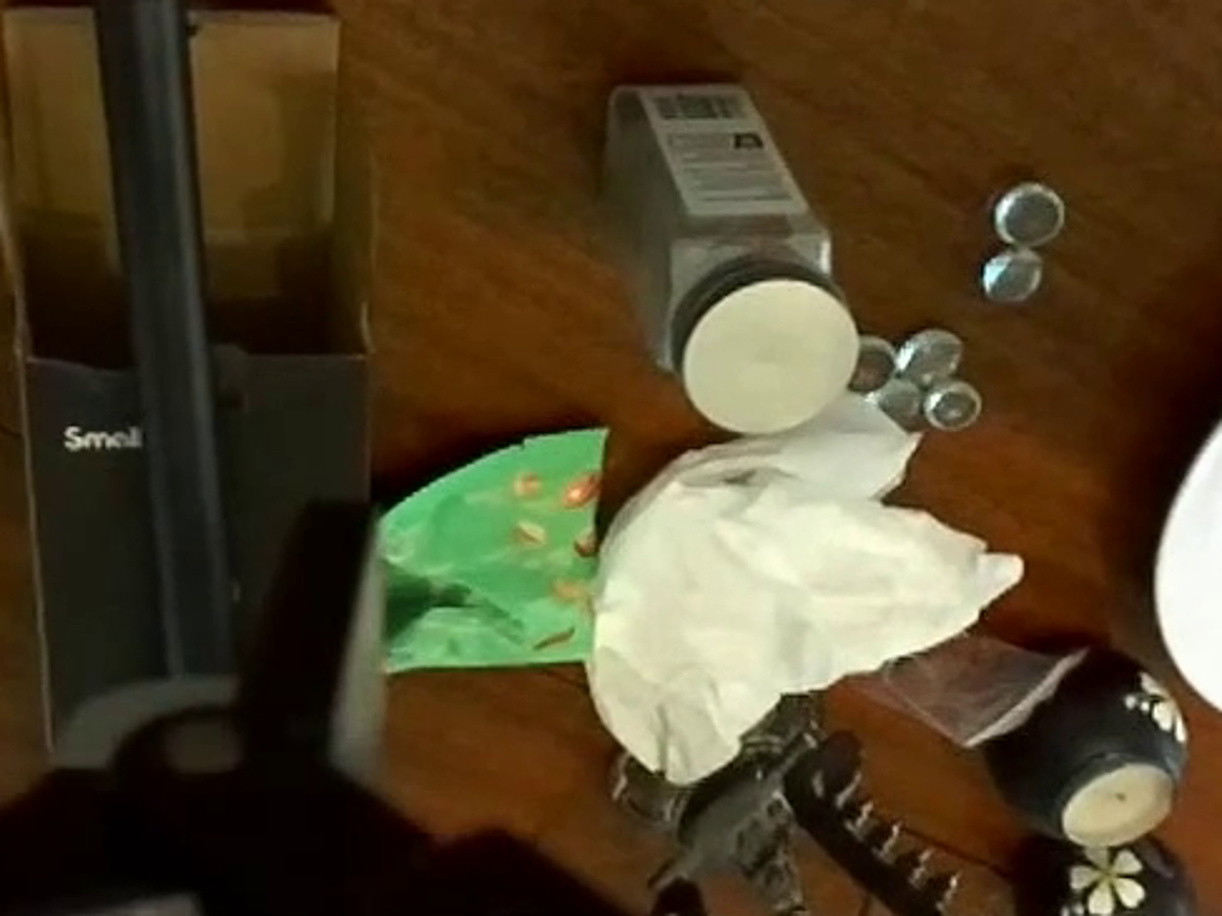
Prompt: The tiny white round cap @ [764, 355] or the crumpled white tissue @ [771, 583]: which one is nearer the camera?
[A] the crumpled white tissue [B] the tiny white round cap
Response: [B]

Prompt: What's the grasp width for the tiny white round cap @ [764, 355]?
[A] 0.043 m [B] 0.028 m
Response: [A]

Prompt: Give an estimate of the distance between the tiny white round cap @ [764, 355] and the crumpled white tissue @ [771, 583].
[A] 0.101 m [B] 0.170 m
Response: [B]

